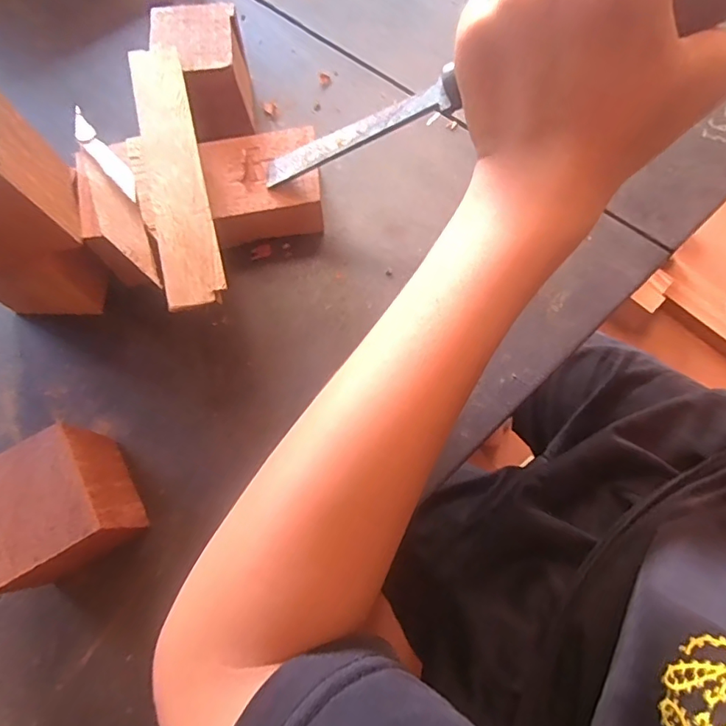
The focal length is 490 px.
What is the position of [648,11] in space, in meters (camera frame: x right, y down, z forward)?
(0.096, -0.118, 0.166)

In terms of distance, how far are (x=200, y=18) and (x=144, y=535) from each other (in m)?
0.31

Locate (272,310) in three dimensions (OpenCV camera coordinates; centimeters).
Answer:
(-5.4, -3.2, 29.8)

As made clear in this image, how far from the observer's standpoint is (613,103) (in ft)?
0.60

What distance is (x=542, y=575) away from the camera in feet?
1.25

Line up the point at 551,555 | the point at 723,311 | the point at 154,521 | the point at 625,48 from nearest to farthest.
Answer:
the point at 625,48 → the point at 154,521 → the point at 551,555 → the point at 723,311

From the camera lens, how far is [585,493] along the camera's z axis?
408mm

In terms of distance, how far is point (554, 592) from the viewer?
373 mm

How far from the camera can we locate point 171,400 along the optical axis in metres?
0.28

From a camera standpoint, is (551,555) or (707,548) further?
(551,555)

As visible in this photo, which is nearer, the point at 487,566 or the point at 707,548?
the point at 707,548

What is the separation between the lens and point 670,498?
372 millimetres

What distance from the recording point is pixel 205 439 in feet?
0.89

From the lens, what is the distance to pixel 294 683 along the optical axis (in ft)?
0.52

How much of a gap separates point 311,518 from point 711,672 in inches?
6.38

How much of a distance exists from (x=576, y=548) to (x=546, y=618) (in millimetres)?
56

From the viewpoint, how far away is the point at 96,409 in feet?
0.91

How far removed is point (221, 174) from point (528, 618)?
0.38 m

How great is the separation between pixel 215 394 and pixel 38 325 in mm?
119

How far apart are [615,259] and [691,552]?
0.609 ft

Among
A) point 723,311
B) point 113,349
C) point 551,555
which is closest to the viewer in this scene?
point 113,349

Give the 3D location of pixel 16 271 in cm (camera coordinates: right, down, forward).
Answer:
(-17.4, -4.6, 24.8)

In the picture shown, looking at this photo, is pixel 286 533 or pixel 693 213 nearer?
pixel 286 533
